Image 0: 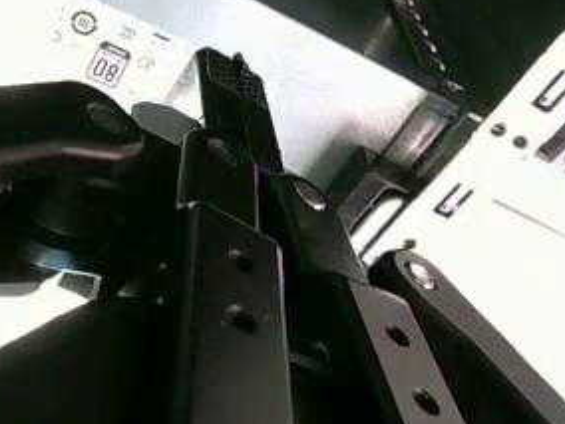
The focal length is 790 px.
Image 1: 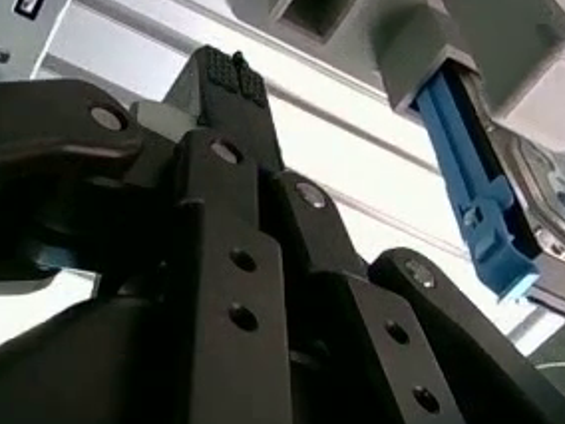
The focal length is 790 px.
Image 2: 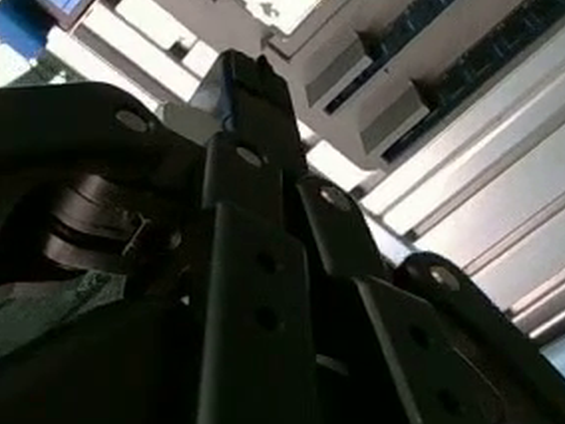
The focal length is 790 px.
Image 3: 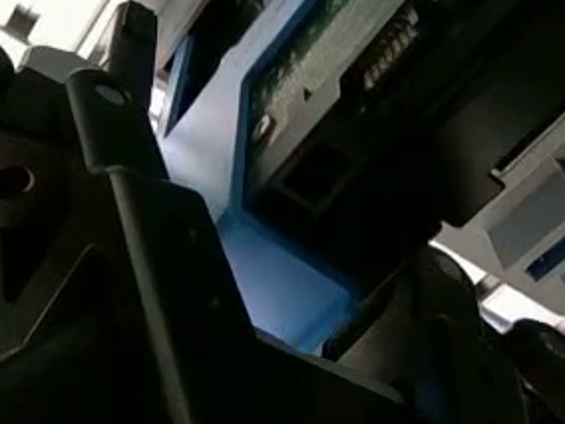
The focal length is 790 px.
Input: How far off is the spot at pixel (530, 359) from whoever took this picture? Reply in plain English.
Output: The camera sees the spot at pixel (530, 359) at a depth of 12.1 cm.
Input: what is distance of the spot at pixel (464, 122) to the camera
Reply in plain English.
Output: In camera coordinates, the spot at pixel (464, 122) has a depth of 9.7 cm.
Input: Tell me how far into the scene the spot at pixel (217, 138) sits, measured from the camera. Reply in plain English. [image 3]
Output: The camera is separated from the spot at pixel (217, 138) by 12.8 cm.
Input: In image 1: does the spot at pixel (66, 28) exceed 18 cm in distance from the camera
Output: Yes.
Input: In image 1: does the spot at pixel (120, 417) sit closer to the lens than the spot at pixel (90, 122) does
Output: Yes.
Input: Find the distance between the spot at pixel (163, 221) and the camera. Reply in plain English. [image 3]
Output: In camera coordinates, the spot at pixel (163, 221) has a depth of 9.0 cm.
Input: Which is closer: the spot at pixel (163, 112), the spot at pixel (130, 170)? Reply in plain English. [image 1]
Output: When the spot at pixel (163, 112) and the spot at pixel (130, 170) are compared by distance to the camera, the closer is the spot at pixel (130, 170).
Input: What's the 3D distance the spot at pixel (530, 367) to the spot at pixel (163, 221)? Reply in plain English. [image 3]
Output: The Euclidean distance from the spot at pixel (530, 367) to the spot at pixel (163, 221) measures 6.1 cm.
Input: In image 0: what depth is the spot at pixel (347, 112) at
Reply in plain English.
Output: The camera is separated from the spot at pixel (347, 112) by 21.3 cm.
